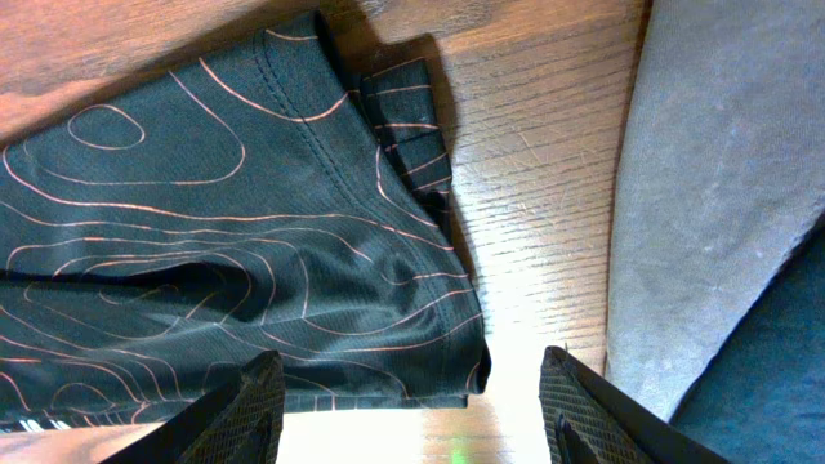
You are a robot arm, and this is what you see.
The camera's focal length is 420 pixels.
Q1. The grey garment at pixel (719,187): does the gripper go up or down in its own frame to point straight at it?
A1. up

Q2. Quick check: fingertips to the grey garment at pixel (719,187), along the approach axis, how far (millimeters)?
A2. 54

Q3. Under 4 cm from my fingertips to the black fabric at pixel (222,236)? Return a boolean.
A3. False

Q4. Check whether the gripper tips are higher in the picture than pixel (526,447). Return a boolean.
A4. True

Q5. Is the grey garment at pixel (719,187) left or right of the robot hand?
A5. right

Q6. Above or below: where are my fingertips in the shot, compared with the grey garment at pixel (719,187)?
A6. Below

